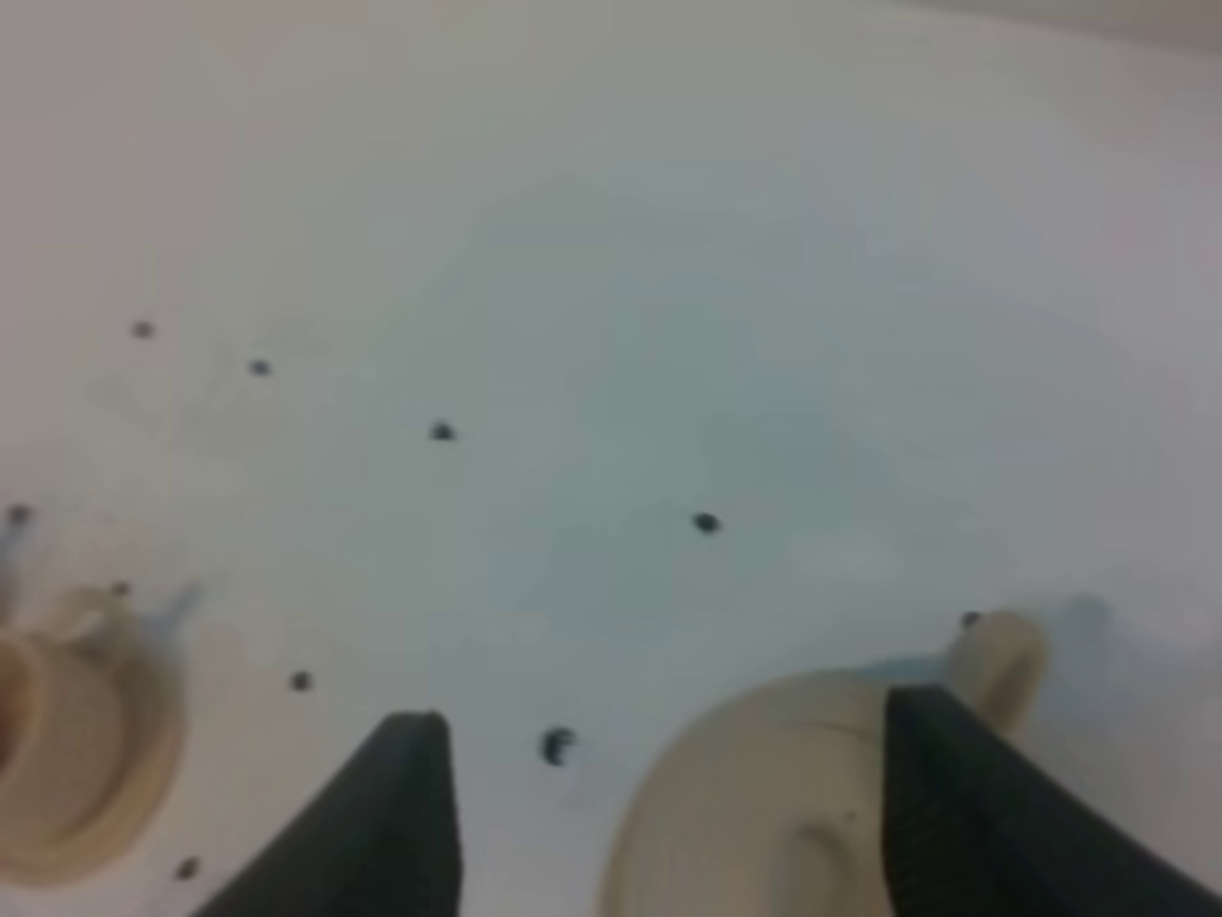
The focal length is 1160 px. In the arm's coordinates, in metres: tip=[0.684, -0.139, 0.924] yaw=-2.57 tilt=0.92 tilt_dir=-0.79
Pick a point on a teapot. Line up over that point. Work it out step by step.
Teapot: pixel (764, 820)
Going straight down, the gripper lands at: (764, 895)
Error right in the picture ≈ 0.001 m
Error up in the picture ≈ 0.012 m
Picture right, in the arm's axes = (cos(yaw), sin(yaw)) = (cos(-2.57), sin(-2.57)) = (-0.841, -0.541)
Picture up, in the arm's axes = (-sin(yaw), cos(yaw)) = (0.541, -0.841)
Move = error right · picture right + error up · picture up = 0.001 · (-0.841, -0.541) + 0.012 · (0.541, -0.841) = (0.006, -0.011) m
Goal = tip + move = (0.684, -0.139) + (0.006, -0.011) = (0.690, -0.150) m
Length of the move = √(0.006² + (-0.011)²) = 0.013 m
Lined up before moving (within 0.02 m)? 0.013 < 0.02, so yes
